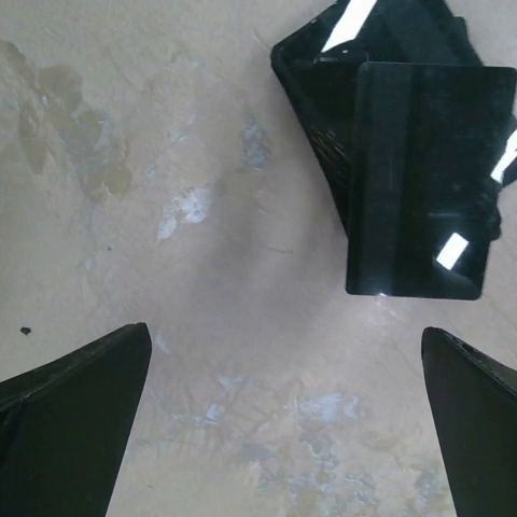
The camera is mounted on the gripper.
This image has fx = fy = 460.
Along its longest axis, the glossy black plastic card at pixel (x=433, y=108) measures 8.4 centimeters.
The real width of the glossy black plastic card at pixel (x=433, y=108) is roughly 5.3 centimeters.
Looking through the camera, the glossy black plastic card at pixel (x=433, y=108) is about 15.8 centimeters away.
